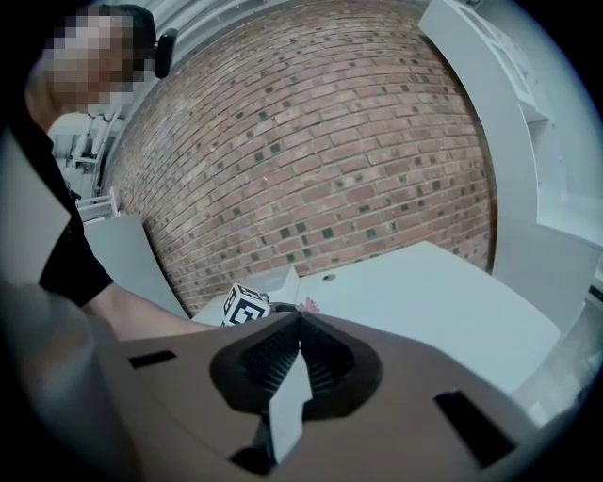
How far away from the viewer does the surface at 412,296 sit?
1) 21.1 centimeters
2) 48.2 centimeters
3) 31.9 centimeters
3
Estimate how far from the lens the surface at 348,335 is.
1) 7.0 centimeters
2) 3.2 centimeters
1
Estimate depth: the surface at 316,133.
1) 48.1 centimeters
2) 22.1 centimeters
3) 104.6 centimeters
1
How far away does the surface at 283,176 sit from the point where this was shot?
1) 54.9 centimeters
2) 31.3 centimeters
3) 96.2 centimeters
1
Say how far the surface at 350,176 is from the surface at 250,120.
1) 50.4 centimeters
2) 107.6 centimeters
1
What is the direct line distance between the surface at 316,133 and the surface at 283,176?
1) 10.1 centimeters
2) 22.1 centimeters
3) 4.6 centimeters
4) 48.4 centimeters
2
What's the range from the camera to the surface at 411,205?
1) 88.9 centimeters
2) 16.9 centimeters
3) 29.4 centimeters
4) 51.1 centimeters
4
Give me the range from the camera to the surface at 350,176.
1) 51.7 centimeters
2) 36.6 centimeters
1
